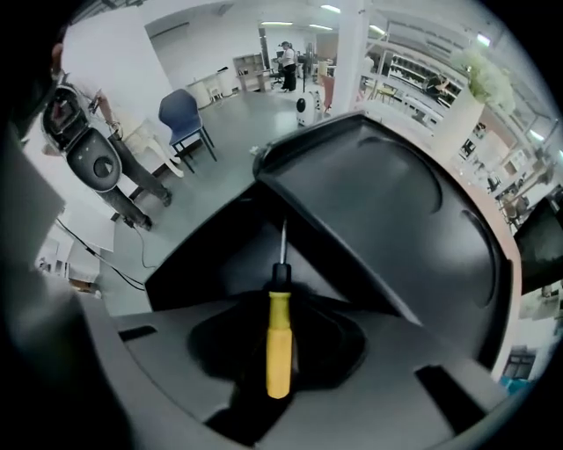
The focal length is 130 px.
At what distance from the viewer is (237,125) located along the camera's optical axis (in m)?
1.804

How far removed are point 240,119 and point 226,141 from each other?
0.751m

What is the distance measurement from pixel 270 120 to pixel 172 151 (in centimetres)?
153.6

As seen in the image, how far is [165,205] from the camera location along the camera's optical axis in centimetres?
127.2

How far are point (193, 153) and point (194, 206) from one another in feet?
3.439

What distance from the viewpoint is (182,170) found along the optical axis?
4.820 feet

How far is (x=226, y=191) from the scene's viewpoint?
1.241m

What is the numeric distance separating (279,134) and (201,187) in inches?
46.15

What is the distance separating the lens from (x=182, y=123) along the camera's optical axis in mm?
1086

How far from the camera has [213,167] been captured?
4.633 ft

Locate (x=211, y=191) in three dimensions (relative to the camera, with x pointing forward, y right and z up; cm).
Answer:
(126.3, -74.9, 36.8)

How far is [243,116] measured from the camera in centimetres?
193.9

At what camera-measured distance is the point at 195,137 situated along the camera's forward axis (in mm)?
1591

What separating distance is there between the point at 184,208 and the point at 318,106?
6.458 feet

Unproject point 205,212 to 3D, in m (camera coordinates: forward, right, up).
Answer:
(1.170, -0.752, 0.136)

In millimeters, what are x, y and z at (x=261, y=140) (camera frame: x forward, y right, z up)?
(1533, -282, 1118)

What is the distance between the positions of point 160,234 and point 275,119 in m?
2.248

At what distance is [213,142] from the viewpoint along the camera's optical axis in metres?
1.647
